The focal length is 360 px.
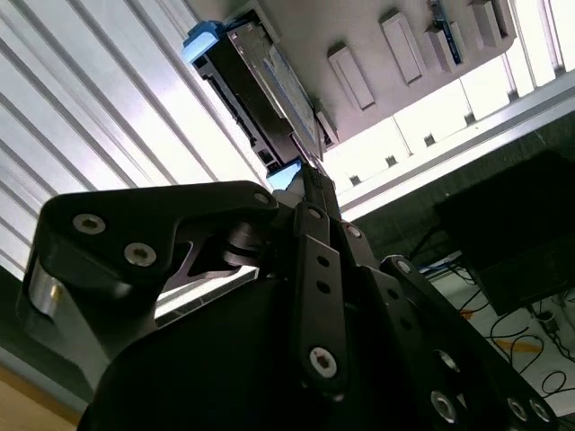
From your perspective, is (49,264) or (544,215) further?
(544,215)

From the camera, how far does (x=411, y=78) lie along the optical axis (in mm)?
294

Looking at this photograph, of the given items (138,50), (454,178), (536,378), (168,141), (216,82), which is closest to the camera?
(216,82)

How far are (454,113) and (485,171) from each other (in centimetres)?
104.5

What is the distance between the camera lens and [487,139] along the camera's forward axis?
13.20 inches

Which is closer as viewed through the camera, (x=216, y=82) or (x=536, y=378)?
(x=216, y=82)

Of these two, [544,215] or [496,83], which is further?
[544,215]

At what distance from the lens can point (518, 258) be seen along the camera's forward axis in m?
0.969

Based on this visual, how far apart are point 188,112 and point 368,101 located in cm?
16.3

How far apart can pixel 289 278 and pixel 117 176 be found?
1.080ft

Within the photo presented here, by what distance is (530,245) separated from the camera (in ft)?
3.171

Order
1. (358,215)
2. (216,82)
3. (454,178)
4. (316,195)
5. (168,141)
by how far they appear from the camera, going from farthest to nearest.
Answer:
1. (454,178)
2. (358,215)
3. (168,141)
4. (216,82)
5. (316,195)

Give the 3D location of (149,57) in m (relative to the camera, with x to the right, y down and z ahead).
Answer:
(-0.118, -0.135, 0.304)

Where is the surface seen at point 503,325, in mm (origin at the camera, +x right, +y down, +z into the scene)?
(853, 440, 1383)

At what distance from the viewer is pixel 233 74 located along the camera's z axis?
165 mm

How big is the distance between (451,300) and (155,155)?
1.307m

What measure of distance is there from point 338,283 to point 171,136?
0.969ft

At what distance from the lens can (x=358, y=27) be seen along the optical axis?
0.919 ft

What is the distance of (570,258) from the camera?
961 millimetres

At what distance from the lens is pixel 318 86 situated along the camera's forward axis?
30.4 centimetres

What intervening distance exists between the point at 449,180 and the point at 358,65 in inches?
42.56

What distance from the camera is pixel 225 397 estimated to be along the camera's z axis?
0.059 meters

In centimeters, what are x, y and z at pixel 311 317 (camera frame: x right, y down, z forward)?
(0.5, 2.2, 7.4)
